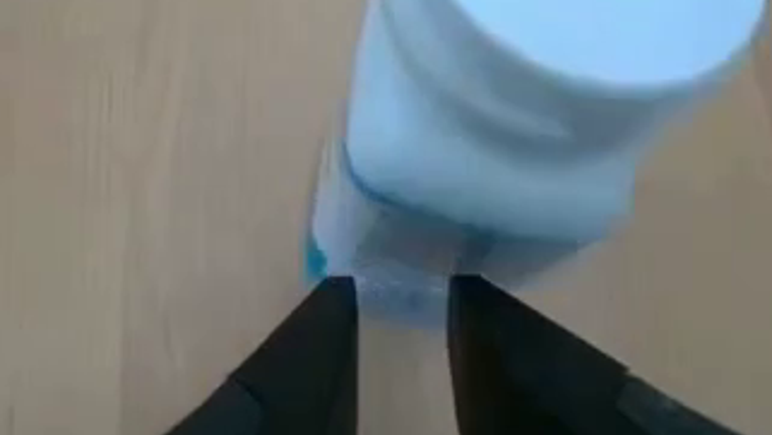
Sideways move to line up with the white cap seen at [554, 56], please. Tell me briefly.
0.4 inches to the right.

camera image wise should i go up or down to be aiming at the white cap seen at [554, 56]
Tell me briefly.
Should be up.

